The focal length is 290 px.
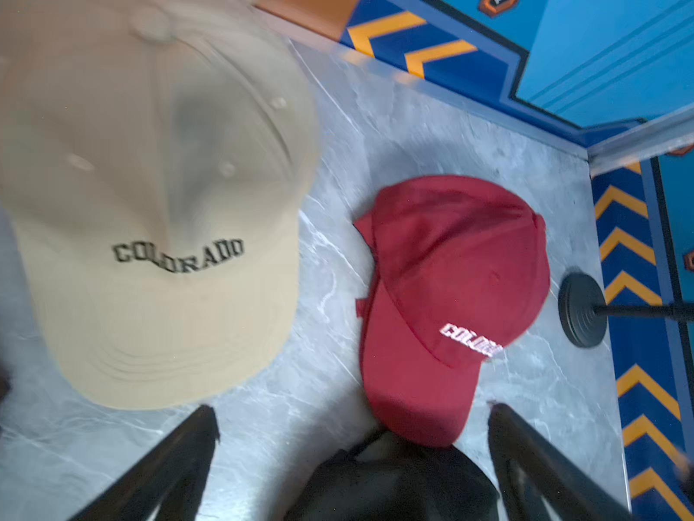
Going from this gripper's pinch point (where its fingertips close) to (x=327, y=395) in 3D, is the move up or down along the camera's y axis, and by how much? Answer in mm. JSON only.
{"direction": "down", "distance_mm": 72}

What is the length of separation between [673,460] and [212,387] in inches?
29.67

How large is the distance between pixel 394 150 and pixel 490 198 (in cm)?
13.6

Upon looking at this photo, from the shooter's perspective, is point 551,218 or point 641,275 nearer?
point 551,218

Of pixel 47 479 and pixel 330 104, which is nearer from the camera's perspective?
pixel 47 479

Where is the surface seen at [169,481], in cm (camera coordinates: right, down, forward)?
(-4.2, 4.9, 7.1)

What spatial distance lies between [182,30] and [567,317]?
55.3cm

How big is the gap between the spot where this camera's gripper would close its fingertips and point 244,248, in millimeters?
150

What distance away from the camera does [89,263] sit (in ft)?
0.628

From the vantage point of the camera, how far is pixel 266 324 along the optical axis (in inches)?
9.77

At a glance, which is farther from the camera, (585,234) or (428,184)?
(585,234)

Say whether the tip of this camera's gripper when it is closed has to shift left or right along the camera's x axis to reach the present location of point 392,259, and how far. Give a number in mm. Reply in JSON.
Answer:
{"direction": "right", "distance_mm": 40}

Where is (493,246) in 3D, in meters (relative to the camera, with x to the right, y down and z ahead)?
(0.122, -0.011, 0.238)

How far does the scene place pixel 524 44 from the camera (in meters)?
0.360

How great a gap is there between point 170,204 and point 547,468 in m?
0.180

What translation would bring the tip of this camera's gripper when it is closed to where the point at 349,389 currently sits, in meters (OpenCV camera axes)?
(0.000, 0.071, 0.196)

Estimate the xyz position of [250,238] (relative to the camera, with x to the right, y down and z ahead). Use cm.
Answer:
(-6.9, -1.5, 21.2)

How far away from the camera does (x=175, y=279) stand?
0.197m

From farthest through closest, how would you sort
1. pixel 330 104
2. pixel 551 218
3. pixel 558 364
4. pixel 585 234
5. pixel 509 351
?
pixel 585 234, pixel 551 218, pixel 558 364, pixel 509 351, pixel 330 104

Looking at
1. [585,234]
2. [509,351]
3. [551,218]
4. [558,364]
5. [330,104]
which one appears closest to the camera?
[330,104]

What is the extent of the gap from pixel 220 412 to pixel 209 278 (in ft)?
0.359

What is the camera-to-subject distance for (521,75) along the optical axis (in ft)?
1.340

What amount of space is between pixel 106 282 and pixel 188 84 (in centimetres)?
14.1

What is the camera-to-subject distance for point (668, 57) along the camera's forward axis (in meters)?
0.378

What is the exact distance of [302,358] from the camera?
27.6 cm

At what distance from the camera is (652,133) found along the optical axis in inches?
20.30

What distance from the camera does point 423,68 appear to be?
398 mm
